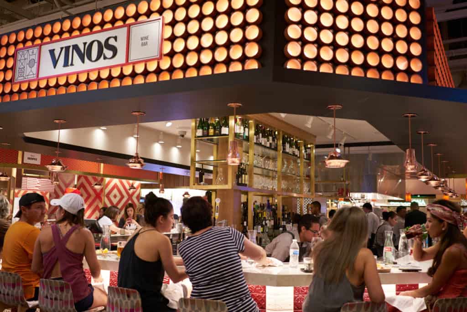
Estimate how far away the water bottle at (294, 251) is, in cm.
385.4
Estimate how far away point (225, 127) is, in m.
7.320
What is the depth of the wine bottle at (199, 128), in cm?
768.0
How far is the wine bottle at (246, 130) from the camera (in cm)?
800.8
